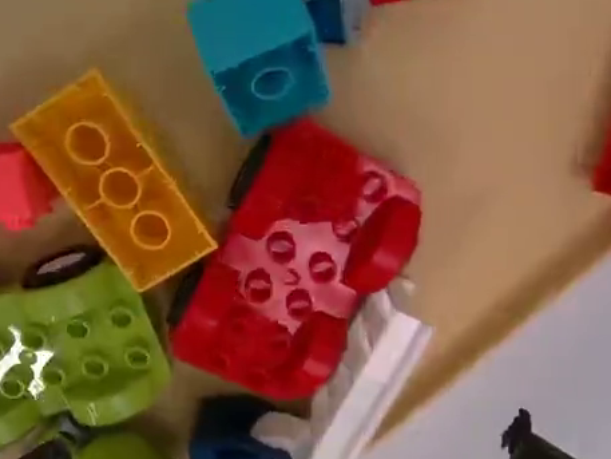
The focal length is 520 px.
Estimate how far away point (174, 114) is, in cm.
17.9
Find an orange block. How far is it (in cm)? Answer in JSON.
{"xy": [118, 184], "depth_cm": 16.6}
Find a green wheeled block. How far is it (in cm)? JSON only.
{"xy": [26, 352], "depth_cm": 18.5}
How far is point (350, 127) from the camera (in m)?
0.184
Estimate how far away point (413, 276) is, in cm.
20.8
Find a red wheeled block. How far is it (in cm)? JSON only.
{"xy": [285, 270], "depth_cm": 17.7}
